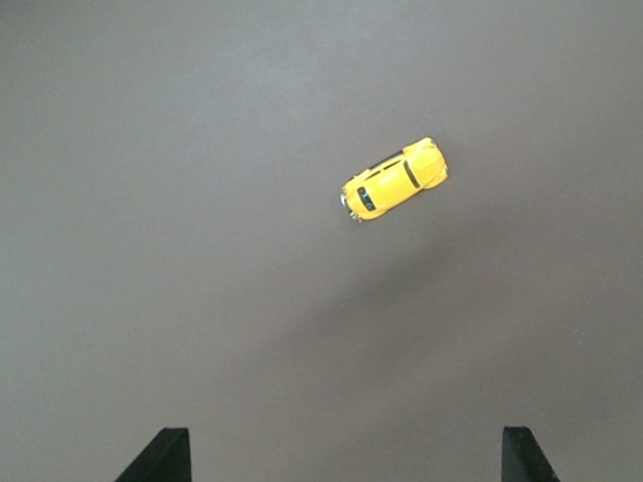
Alignment to the yellow beetle car seen at 414,169, two components please: lateral and vertical. A rough figure will do. Say it as you would aloud. Right: two inches; up: four inches.
How far must I push the gripper forward so the fingertips line up with the yellow beetle car seen at 414,169? A rough figure will do. Say it as you would aloud. Fourteen inches.
